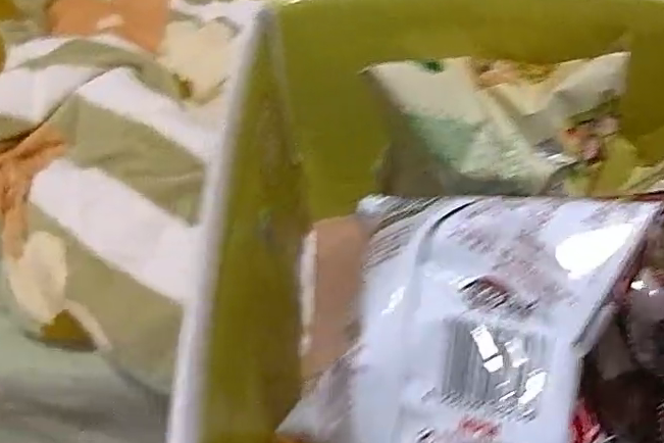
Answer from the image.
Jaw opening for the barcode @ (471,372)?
27mm

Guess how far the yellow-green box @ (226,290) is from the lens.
197mm

